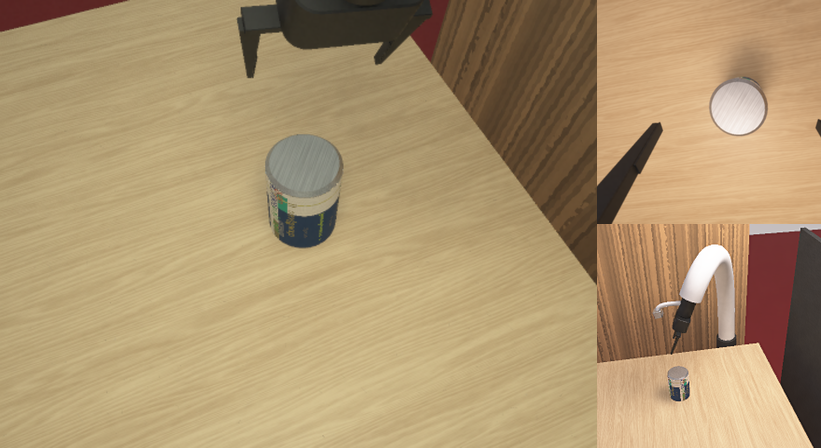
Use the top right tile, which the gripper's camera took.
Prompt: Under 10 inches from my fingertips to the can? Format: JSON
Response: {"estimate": true}

